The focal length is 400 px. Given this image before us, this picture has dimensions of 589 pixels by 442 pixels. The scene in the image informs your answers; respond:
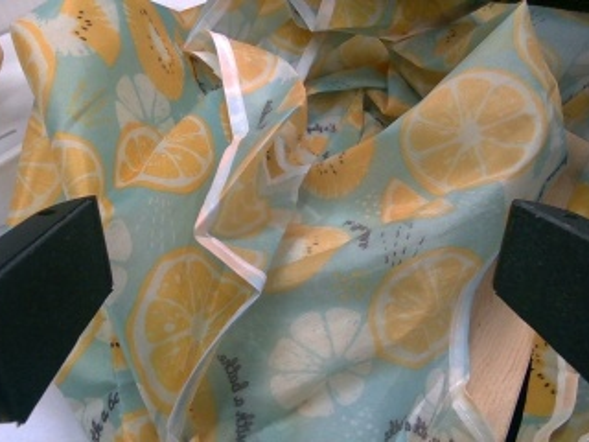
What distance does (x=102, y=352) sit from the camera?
0.126m

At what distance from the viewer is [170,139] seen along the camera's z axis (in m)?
0.146

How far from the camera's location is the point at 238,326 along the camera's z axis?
5.41 inches

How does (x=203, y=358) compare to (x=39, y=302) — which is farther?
(x=203, y=358)

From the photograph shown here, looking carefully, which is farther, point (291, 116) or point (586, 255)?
point (291, 116)

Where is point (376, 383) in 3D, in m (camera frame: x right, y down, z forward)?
(0.029, 0.058, 0.143)

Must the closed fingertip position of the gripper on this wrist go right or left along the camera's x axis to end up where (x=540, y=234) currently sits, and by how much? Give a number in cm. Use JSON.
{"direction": "right", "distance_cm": 4.6}

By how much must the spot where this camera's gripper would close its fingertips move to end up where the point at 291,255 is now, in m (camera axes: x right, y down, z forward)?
(-0.005, 0.011, 0.044)

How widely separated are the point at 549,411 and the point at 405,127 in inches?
4.56

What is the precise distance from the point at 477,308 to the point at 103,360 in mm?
145

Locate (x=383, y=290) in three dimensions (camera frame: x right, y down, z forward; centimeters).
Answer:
(3.2, 2.5, 14.4)

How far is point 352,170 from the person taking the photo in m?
0.173

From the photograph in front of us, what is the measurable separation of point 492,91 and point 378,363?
0.108 m

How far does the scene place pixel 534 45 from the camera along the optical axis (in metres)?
0.153

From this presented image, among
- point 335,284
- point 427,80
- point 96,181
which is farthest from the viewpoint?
point 427,80

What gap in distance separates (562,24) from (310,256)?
21.7 centimetres

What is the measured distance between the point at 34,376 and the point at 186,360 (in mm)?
64

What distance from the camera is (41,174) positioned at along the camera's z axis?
6.36 inches

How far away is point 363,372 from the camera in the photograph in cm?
14.3

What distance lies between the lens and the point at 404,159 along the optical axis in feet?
0.531

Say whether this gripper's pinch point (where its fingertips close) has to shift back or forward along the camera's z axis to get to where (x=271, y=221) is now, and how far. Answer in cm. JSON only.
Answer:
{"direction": "forward", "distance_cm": 3.7}

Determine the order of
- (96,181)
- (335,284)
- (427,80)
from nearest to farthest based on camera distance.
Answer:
(96,181) → (335,284) → (427,80)

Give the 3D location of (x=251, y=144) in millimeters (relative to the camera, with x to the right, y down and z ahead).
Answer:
(-16, -27, 141)

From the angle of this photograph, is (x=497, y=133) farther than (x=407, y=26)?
No

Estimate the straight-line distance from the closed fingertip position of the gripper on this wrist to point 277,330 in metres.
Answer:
0.047

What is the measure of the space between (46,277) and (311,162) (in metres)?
0.128

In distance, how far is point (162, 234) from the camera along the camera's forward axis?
125mm
